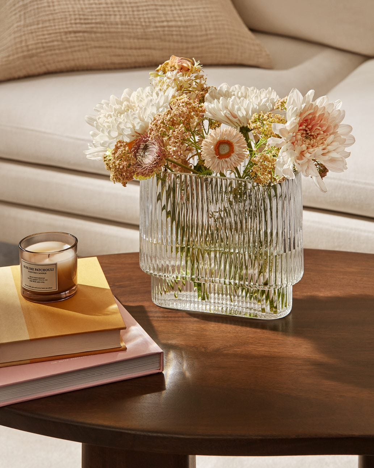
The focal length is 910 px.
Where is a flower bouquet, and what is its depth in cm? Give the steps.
Location: (218, 185)
Opposite edges: (173, 56), (267, 318)
Apparent span = √((267 − 173)² + (318 − 56)²) = 278 px
True span ≈ 36.8 cm
Distance = focal length × true span / apparent span = 910 × 36.8 / 278 = 120.5 cm
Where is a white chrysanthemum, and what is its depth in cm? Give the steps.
Location: (311, 137)
Opposite edges: (307, 176), (314, 91)
Apparent span = √((314 − 307)² + (176 − 91)²) = 85 px
True span ≈ 10.4 cm
Distance = focal length × true span / apparent span = 910 × 10.4 / 85 = 111.3 cm
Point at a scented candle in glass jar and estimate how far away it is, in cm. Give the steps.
Location: (48, 266)
Opposite edges: (44, 301), (51, 232)
Apparent span = √((51 − 44)² + (301 − 232)²) = 69 px
True span ≈ 9.0 cm
Distance = focal length × true span / apparent span = 910 × 9.0 / 69 = 118.7 cm
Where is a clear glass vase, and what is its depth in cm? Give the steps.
Location: (221, 244)
Opposite edges: (139, 223), (302, 264)
Apparent span = √((302 − 139)² + (264 − 223)²) = 168 px
True span ≈ 22.5 cm
Distance = focal length × true span / apparent span = 910 × 22.5 / 168 = 121.9 cm
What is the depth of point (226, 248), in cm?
121.2
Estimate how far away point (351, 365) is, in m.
1.133
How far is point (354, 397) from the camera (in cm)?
107.1
